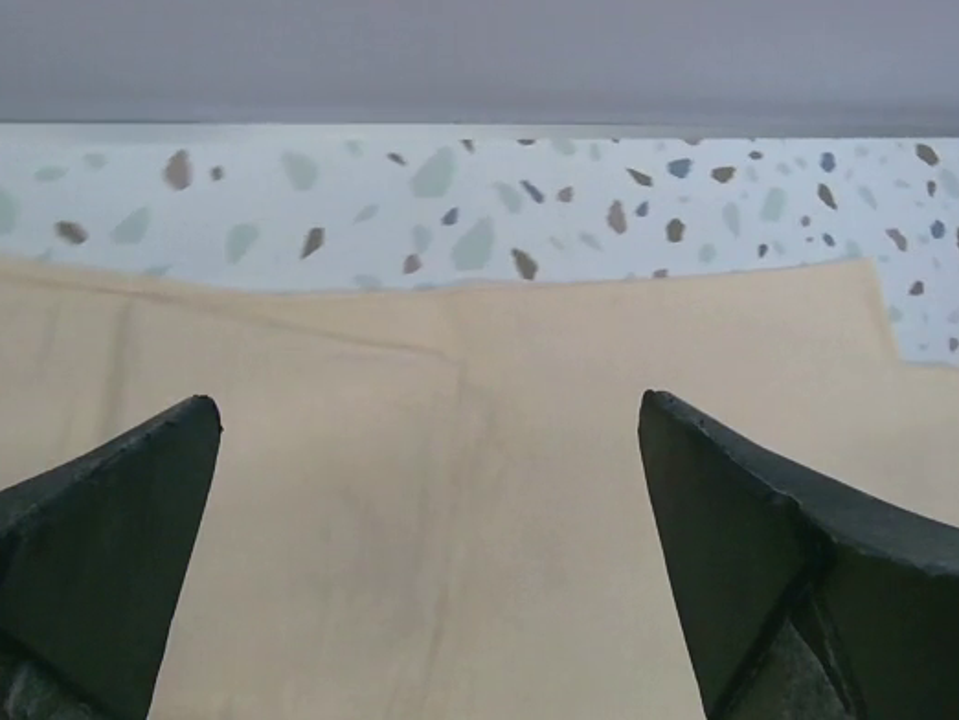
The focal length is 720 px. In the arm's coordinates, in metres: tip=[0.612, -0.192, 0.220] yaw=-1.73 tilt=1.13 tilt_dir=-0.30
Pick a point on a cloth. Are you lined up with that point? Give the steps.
Cloth: at (421, 445)
Spot straight below the gripper: (317, 447)
Error right in the image ≈ 0.050 m
Error up in the image ≈ 0.002 m
Image right, in the arm's axes = (cos(yaw), sin(yaw)) = (cos(-1.73), sin(-1.73)) = (-0.159, -0.987)
Image up, in the arm's axes = (-sin(yaw), cos(yaw)) = (0.987, -0.159)
Move = error right × image right + error up × image up = 0.050 × (-0.159, -0.987) + 0.002 × (0.987, -0.159) = (-0.006, -0.050) m
New position = tip + move = (0.612, -0.192) + (-0.006, -0.050) = (0.606, -0.242) m
Distance to move = √((-0.006)² + (-0.050)²) = 0.050 m
Lined up (within 0.02 m)? 0.050 ≥ 0.02, so no
